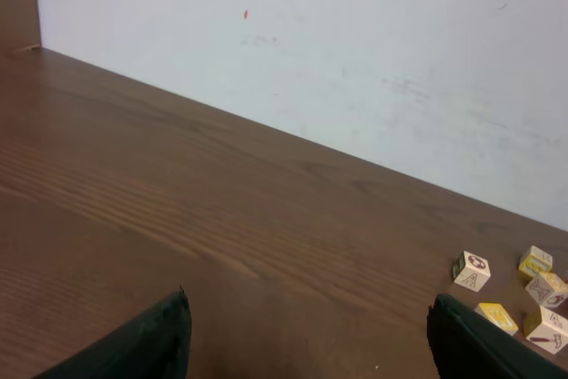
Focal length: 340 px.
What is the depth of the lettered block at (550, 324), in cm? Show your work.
Physical size ≈ 3.7 cm
Edge pixels: (539, 345), (557, 314)
Size in pixels = √((557 - 539)² + (345 - 314)²) = 36 px
Distance = focal length · physical size / size in pixels = 340 · 3.7 / 36 = 34.9 cm
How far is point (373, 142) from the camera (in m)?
0.592
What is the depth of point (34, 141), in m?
0.382
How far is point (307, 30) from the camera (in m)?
0.522
